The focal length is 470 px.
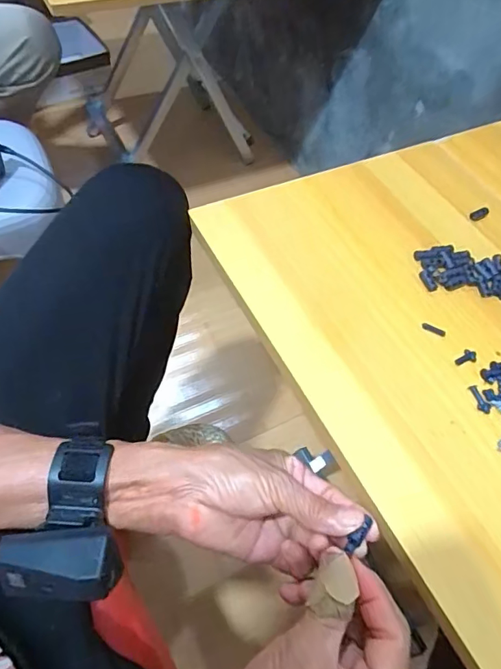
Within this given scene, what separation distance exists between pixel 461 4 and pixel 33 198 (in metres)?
0.741

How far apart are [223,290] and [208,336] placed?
13.3 cm

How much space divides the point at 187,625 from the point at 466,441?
54.1 centimetres

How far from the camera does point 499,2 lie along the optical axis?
2.342ft

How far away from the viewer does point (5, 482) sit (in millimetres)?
287

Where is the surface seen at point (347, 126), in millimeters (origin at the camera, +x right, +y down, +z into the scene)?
(210, -456, 1027)

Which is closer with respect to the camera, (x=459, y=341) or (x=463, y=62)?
(x=459, y=341)

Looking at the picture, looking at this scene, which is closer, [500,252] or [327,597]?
[327,597]

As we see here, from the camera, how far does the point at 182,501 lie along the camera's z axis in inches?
11.61

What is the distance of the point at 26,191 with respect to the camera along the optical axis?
66.7 cm

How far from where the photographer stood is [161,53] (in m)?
1.228

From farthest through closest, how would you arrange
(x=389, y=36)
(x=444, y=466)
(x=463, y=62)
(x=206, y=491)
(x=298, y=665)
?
1. (x=389, y=36)
2. (x=463, y=62)
3. (x=444, y=466)
4. (x=206, y=491)
5. (x=298, y=665)

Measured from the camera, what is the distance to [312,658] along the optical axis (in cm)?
24.4

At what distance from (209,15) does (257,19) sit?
128mm

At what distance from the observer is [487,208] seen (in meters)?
0.466

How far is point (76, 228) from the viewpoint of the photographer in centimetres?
38.7

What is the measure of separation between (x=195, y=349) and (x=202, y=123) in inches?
30.42

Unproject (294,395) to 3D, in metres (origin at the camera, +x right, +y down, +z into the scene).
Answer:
(0.079, 0.113, 0.897)

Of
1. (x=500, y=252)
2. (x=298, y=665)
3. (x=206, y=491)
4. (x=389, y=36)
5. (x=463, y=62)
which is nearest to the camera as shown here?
(x=298, y=665)

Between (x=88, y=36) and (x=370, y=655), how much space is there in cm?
158.4

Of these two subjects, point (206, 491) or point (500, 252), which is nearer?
point (206, 491)

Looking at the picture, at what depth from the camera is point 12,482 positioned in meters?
0.287

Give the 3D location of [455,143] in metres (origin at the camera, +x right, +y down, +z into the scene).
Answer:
(0.220, -0.208, 0.518)
